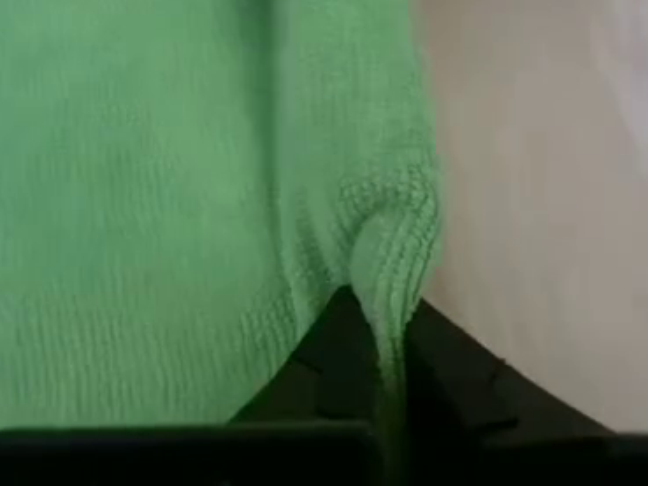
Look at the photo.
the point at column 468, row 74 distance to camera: 13 centimeters
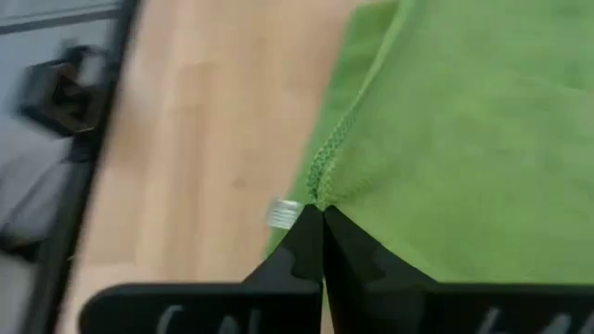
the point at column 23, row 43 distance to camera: 34 centimeters
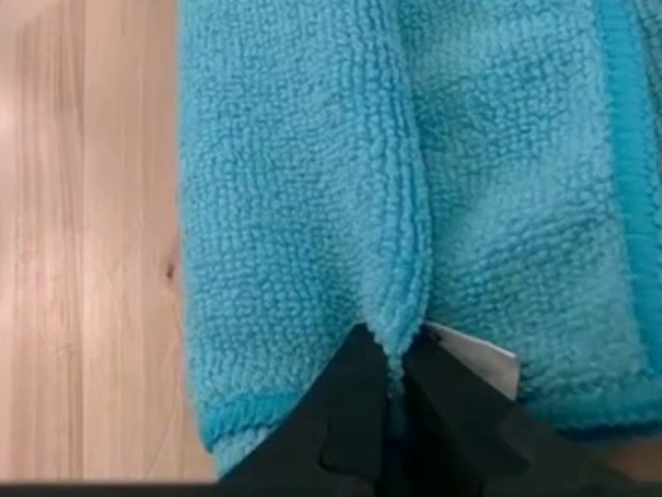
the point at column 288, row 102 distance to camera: 12 centimeters
